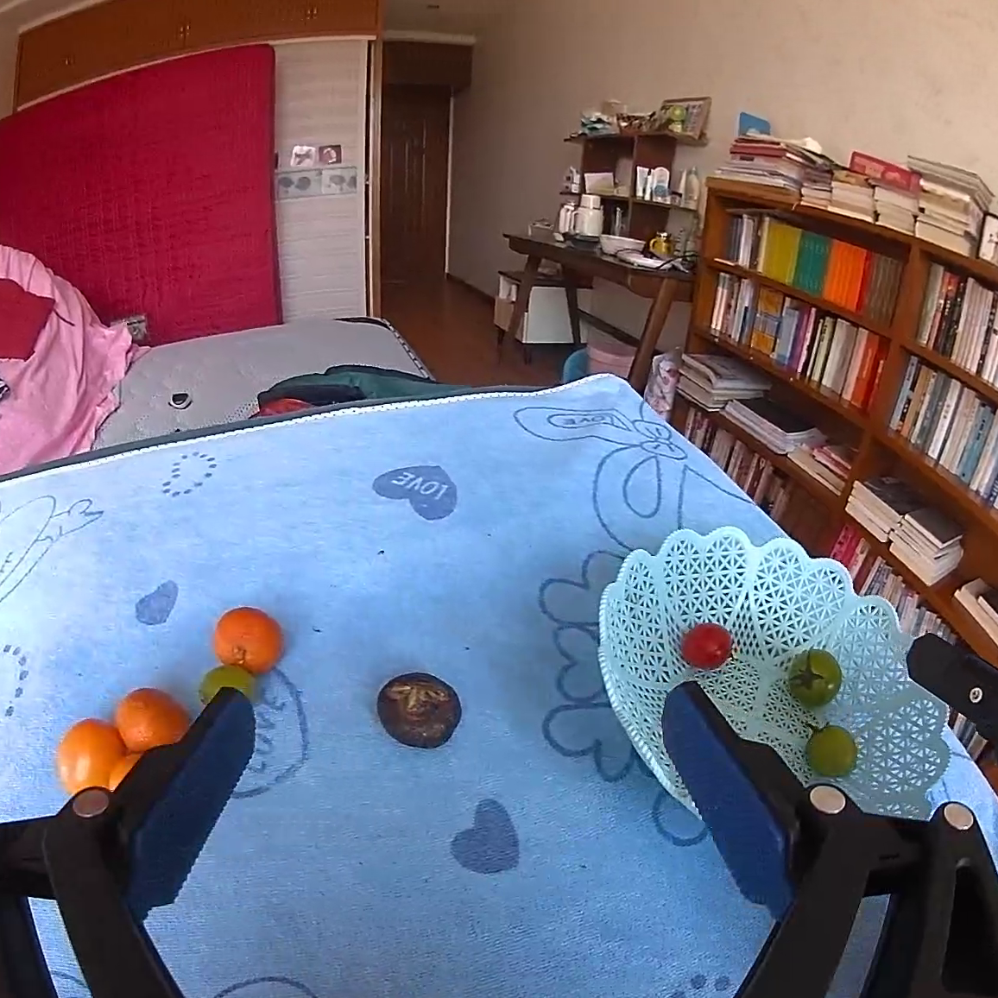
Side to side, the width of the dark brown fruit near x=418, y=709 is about 0.041 metres.
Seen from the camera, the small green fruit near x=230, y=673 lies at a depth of 0.249 metres.
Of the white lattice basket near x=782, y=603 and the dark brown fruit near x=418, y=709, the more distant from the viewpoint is the white lattice basket.
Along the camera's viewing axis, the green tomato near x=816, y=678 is 0.242 metres out.
